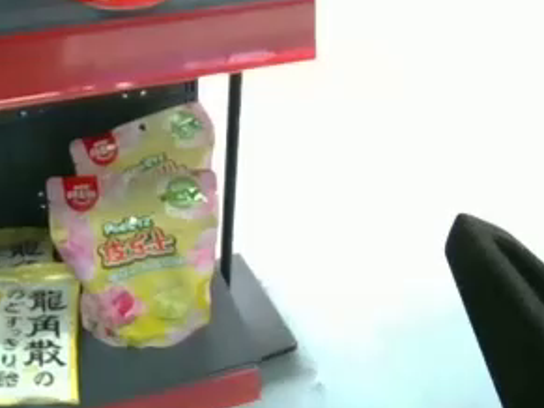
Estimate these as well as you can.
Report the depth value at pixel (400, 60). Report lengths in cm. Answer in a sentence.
The estimated depth of pixel (400, 60) from the camera is 236.7 cm.
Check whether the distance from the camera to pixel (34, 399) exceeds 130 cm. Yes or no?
No.
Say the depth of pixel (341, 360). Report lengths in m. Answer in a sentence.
The camera is separated from pixel (341, 360) by 1.444 m.
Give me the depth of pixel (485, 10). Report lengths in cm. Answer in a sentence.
Pixel (485, 10) has a depth from the camera of 275.1 cm.
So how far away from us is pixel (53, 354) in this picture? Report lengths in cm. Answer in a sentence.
In this image, the depth of pixel (53, 354) is roughly 63.1 cm.
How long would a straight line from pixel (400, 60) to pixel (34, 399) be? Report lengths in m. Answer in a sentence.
The Euclidean distance from pixel (400, 60) to pixel (34, 399) measures 2.030 m.
